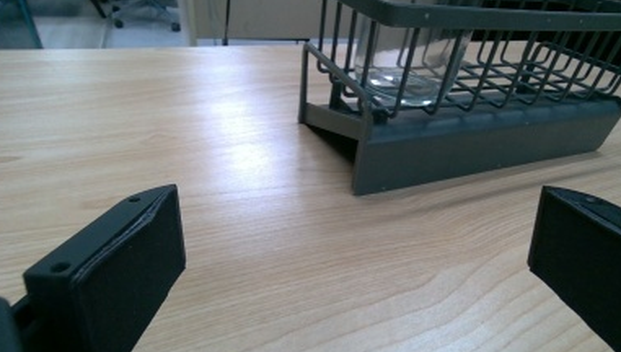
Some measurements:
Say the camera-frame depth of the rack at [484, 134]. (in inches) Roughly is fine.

8 inches

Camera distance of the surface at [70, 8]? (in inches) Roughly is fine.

107 inches

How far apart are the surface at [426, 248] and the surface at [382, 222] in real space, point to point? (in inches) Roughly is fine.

1 inch

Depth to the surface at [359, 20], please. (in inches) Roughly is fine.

8 inches

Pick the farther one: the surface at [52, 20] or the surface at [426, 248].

the surface at [52, 20]

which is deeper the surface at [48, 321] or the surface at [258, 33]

the surface at [258, 33]

